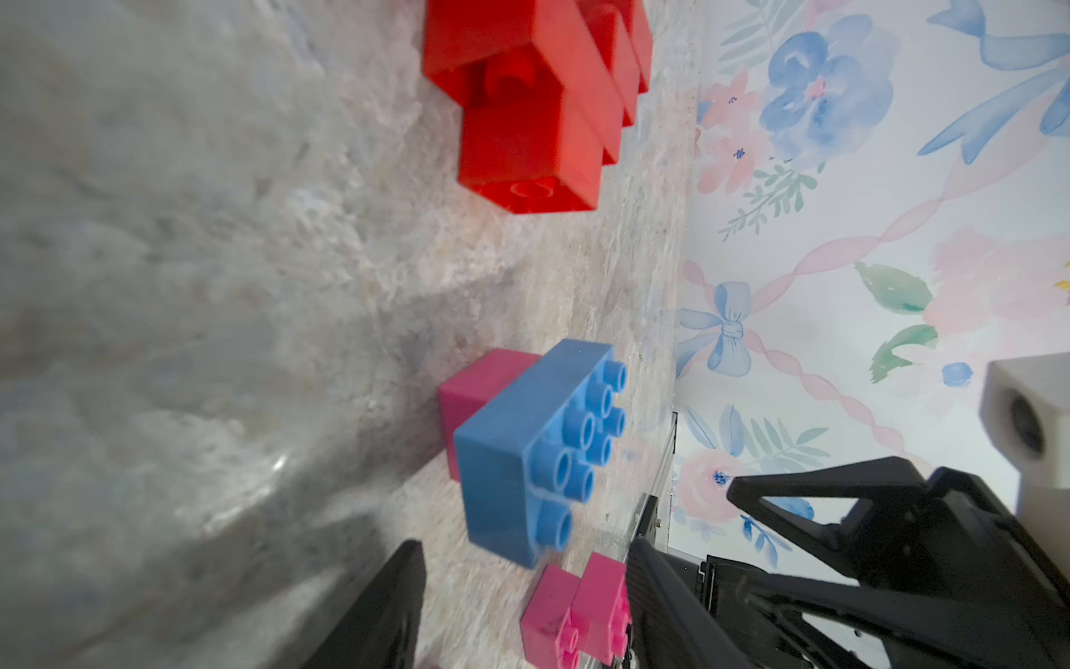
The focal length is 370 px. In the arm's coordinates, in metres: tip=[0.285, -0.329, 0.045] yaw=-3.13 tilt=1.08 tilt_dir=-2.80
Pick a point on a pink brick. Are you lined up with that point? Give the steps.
Pink brick: pixel (480, 382)
Where the gripper would land if lowered vertically: (445, 518)
Error right in the image ~ 0.005 m
Error up in the image ~ 0.038 m
Image right, in the arm's axes = (cos(yaw), sin(yaw)) = (cos(-3.13), sin(-3.13)) = (-1.000, -0.012)
Image up, in the arm's axes = (-sin(yaw), cos(yaw)) = (0.012, -1.000)
Move = error right * image right + error up * image up = 0.005 * (-1.000, -0.012) + 0.038 * (0.012, -1.000) = (-0.005, -0.038) m
Target = tip + move = (0.285, -0.329) + (-0.005, -0.038) = (0.280, -0.367) m
Distance to move = sqrt((-0.005)**2 + (-0.038)**2) = 0.038 m
Lined up (within 0.02 m)? 0.038 >= 0.02, so no
